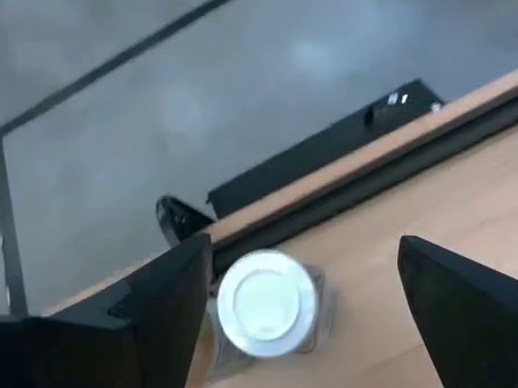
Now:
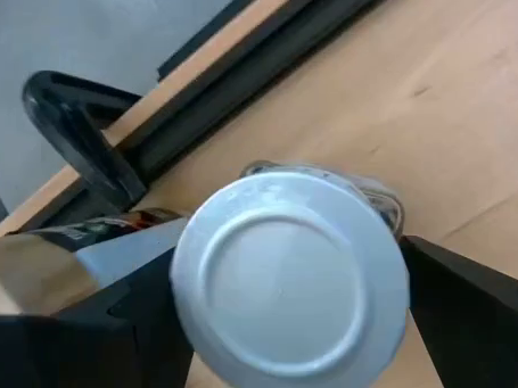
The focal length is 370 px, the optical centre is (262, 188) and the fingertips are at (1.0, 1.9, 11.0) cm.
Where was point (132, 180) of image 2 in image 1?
[209, 270]
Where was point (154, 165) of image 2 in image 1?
[221, 265]
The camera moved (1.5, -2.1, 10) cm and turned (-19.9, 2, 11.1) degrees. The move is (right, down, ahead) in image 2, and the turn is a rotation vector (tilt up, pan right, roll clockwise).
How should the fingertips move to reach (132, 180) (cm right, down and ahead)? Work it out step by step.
In image 1: (209, 270)
Lens distortion: small
Without the rotation = (209, 270) rotated by (19.9, -2, -11.1) degrees = (201, 151)
Shift in x = 201 − 132 = 69 px
Pixels from centre = 201 − 262 = -61 px
Depth = (focal length × move right − pixels from centre × move ahead) ÷ shift = (370 × 1.5 − (-61) × 10) ÷ 69 = (555 − (-610)) ÷ 69 = 1165 ÷ 69 = 16.9 cm
Right of the camera = (x − centre x) × depth ÷ focal length = (132 − 262) × 16.9 ÷ 370 = -5.9 cm
Down from the camera = (y − centre y) × depth ÷ focal length = (180 − 188) × 16.9 ÷ 370 = -0.4 cm
From the fingertips = (right, down, depth) − fingertips = (-5.9, -0.4, 16.9) − (1.0, 1.9, 11.0) = (-6.9, -2.3, 5.9) cm
If I closed now, would that point be between the fingertips? no
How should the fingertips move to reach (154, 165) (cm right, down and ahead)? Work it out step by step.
In image 1: (221, 265)
Lens distortion: small
Without the rotation = (221, 265) rotated by (19.9, -2, -11.1) degrees = (212, 144)
Shift in x = 212 − 154 = 58 px
Pixels from centre = 212 − 262 = -50 px
Depth = (focal length × move right − pixels from centre × move ahead) ÷ shift = (370 × 1.5 − (-50) × 10) ÷ 58 = (555 − (-500)) ÷ 58 = 1055 ÷ 58 = 18.2 cm
Right of the camera = (x − centre x) × depth ÷ focal length = (154 − 262) × 18.2 ÷ 370 = -5.3 cm
Down from the camera = (y − centre y) × depth ÷ focal length = (165 − 188) × 18.2 ÷ 370 = -1.1 cm
From the fingertips = (right, down, depth) − fingertips = (-5.3, -1.1, 18.2) − (1.0, 1.9, 11.0) = (-6.3, -3.0, 7.2) cm
If I closed now, would that point be between the fingertips? no
